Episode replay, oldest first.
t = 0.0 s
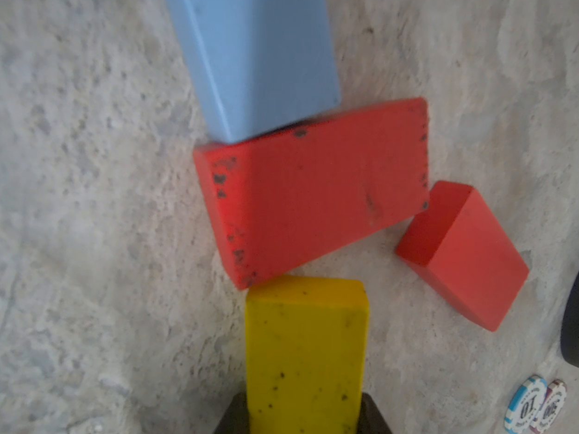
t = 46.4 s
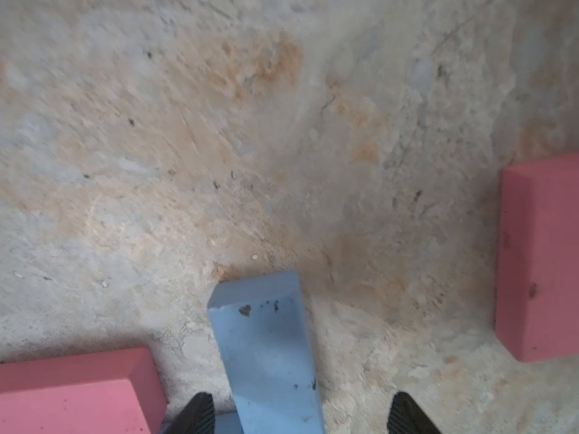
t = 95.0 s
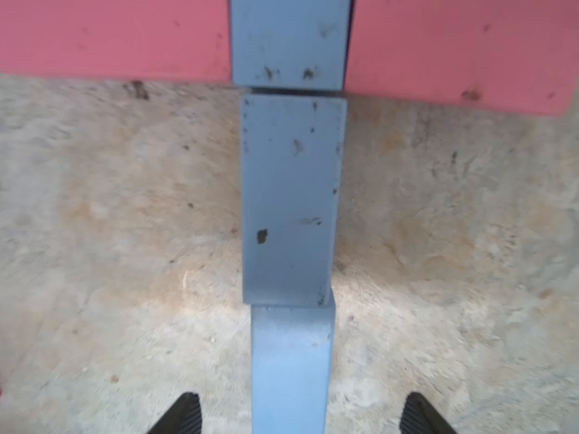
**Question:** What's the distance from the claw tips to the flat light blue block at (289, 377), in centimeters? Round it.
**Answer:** 2 centimetres

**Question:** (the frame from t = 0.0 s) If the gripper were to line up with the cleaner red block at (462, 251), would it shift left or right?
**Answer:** right

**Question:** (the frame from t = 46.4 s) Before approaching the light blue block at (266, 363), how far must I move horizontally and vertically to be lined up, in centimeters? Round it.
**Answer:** left: 1 centimetre, then up: 0 centimetres

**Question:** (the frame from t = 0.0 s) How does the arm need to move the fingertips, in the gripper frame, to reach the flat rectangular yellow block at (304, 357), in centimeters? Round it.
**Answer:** right: 0 centimetres, then up: 3 centimetres, then back: 1 centimetre

